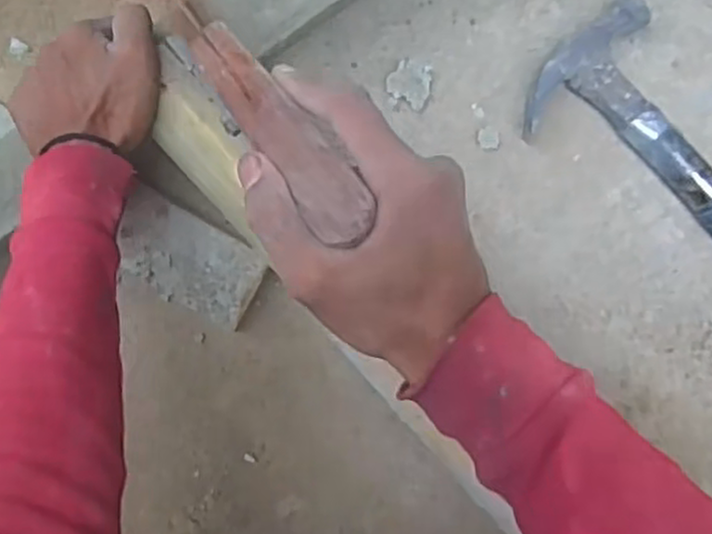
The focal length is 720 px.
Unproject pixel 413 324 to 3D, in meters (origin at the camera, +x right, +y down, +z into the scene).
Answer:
(0.022, 0.024, 0.316)

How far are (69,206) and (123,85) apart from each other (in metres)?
0.083

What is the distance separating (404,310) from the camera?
312 mm

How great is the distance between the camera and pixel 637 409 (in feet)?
1.778

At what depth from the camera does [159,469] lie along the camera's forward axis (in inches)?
21.28

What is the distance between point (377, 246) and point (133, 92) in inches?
7.88

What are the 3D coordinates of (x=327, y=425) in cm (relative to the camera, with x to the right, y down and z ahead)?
(-2.4, 11.7, 54.4)

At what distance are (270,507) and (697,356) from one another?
316 mm

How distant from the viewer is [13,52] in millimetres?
528

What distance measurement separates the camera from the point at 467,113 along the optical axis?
0.528 m

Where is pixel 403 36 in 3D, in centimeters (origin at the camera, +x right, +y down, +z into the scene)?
(3.2, -16.8, 53.0)

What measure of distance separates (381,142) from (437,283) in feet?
0.211

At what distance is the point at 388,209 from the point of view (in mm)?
301

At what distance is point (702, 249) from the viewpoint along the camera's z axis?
533 mm

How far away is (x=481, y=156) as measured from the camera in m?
0.531

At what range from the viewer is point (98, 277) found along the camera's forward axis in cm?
36.9

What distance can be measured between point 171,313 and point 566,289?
0.935 ft

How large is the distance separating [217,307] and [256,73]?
8.60 inches
